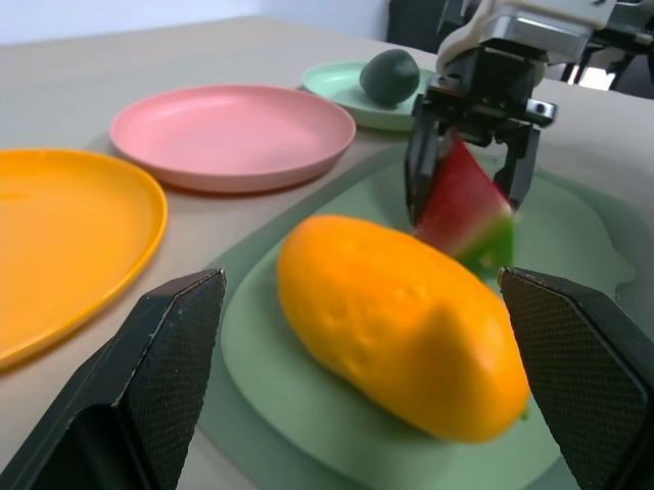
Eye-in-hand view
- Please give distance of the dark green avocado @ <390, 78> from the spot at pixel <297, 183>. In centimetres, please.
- ~17.0 centimeters
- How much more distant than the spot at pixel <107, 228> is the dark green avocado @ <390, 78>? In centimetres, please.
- ~15.4 centimeters
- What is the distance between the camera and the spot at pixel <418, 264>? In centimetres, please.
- ~13.8 centimeters
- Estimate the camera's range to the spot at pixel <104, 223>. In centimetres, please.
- ~23.6 centimeters
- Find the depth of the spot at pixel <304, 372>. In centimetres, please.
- ~16.2 centimeters
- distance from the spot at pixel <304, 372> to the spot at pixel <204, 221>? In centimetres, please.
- ~13.2 centimeters
